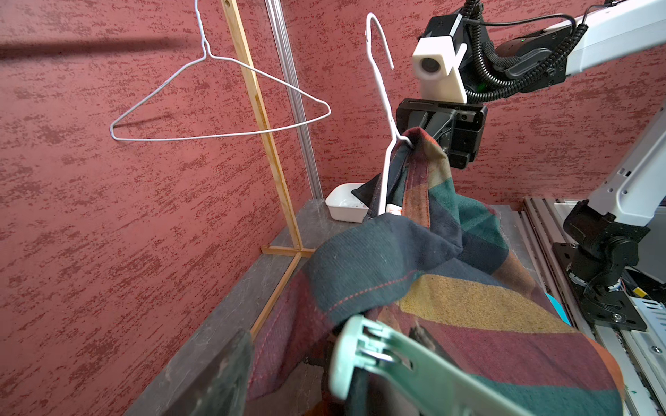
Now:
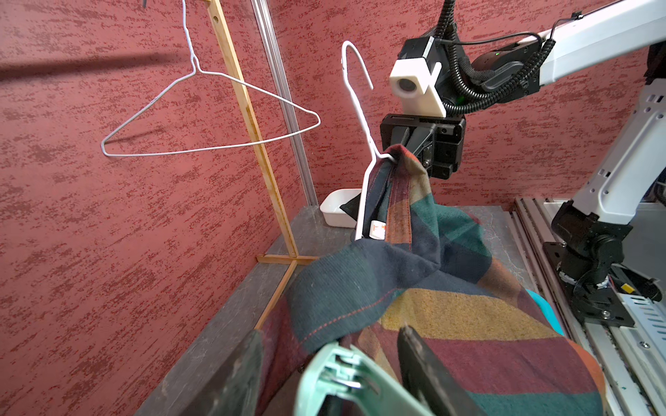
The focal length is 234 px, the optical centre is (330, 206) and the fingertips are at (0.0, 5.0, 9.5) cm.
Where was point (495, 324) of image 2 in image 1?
[512, 315]
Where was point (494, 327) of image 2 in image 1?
[511, 318]
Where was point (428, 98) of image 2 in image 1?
[451, 82]
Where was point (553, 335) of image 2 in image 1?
[571, 331]
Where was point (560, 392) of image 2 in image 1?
[578, 387]
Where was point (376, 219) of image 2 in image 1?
[391, 203]
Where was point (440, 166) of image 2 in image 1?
[457, 154]
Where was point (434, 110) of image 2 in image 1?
[455, 95]
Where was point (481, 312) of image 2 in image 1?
[498, 303]
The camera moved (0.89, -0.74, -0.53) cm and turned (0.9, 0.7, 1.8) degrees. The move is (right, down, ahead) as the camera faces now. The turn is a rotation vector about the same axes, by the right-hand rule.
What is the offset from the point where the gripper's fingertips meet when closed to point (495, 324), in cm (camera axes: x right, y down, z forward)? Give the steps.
Match in image 1: (512, 315)
Lens distortion: small
With the camera's turn undone = (512, 315) rotated by (-0.9, -0.7, -1.8) degrees = (512, 313)
Parallax in x = 512 - 495 = 17 px
Pixels from centre = 512 - 330 = 182 px
Depth = (focal length · move right - pixels from centre · move ahead) / parallax = (234 · 0.89 - 182 · (-0.53)) / 17 = (208.26 - (-96.46)) / 17 = 304.72 / 17 = 17.9 cm
Right of the camera ≈ 12.7 cm
Down from the camera ≈ 8.5 cm
Offset = (right, down, depth) - fingertips = (12.7, 8.5, 17.9) - (0.0, 5.0, 9.5) = (12.7, 3.5, 8.4) cm
Between the fingers? no
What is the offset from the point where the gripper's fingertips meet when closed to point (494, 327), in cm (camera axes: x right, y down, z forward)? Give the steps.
Match in image 1: (511, 318)
Lens distortion: small
With the camera's turn undone = (511, 318) rotated by (-0.9, -0.7, -1.8) degrees = (511, 316)
Parallax in x = 511 - 494 = 17 px
Pixels from centre = 511 - 330 = 181 px
Depth = (focal length · move right - pixels from centre · move ahead) / parallax = (234 · 0.89 - 181 · (-0.53)) / 17 = (208.26 - (-95.93)) / 17 = 304.19 / 17 = 17.9 cm
Right of the camera ≈ 12.6 cm
Down from the camera ≈ 8.7 cm
Offset = (right, down, depth) - fingertips = (12.6, 8.7, 17.9) - (0.0, 5.0, 9.5) = (12.6, 3.7, 8.4) cm
Between the fingers? no
